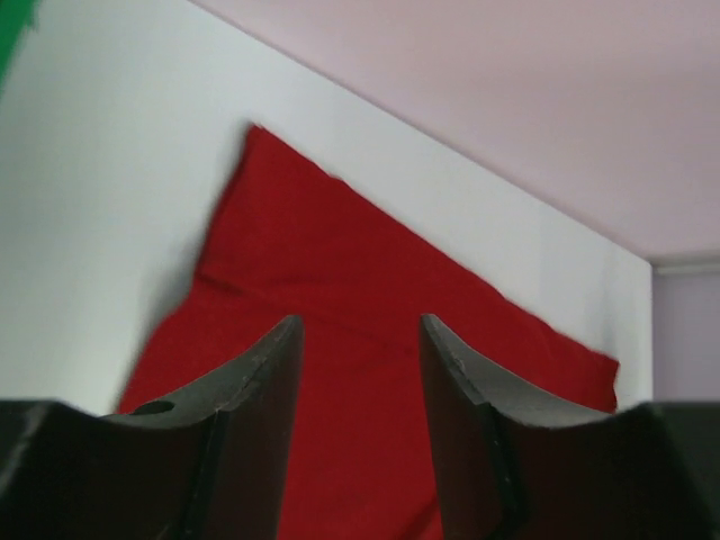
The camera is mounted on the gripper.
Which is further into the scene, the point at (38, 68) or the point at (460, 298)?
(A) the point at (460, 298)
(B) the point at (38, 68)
A
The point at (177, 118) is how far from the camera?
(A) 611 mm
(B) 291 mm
B
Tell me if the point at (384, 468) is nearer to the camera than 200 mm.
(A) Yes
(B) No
B
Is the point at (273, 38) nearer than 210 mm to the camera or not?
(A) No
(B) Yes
A
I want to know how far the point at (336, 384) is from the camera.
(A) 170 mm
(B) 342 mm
B
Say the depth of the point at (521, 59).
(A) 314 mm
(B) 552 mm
A
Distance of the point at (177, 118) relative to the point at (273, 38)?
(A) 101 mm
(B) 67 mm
A
